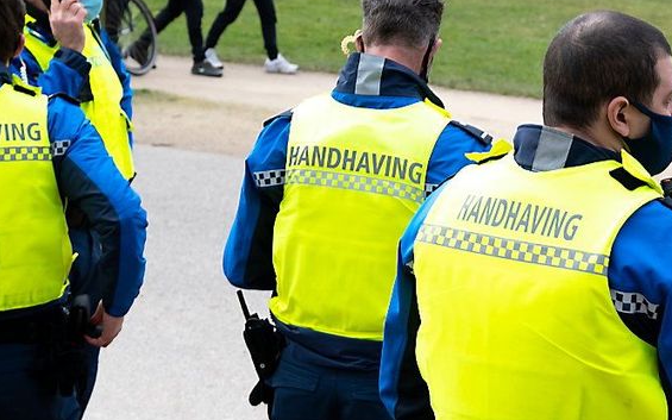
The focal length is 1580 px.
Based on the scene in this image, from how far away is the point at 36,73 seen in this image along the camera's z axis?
4.97 metres

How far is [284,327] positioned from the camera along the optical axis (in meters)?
3.88

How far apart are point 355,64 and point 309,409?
84 cm

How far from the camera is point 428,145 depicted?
3.74m

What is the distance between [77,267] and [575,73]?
5.54 feet

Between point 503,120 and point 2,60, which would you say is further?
point 503,120

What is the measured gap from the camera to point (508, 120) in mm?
12792

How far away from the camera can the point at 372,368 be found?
148 inches

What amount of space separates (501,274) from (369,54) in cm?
115

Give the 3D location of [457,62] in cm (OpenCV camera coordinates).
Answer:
(121, -147, 1569)

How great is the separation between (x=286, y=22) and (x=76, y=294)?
13956 millimetres

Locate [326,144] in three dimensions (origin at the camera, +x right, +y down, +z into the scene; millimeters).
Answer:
(-23, -156, 3769)

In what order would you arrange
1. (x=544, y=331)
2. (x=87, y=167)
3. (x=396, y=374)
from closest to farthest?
1. (x=544, y=331)
2. (x=396, y=374)
3. (x=87, y=167)

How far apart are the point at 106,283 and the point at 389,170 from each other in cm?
83

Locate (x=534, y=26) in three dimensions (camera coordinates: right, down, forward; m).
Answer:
(2.37, -2.18, 18.74)

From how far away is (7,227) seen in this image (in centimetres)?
380

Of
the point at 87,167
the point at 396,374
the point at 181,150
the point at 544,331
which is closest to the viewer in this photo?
the point at 544,331

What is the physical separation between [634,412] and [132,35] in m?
12.0

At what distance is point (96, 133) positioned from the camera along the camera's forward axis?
12.9 ft

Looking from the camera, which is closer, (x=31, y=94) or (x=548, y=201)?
(x=548, y=201)

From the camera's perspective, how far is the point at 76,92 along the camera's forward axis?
4.76m

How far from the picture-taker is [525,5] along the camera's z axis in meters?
20.8
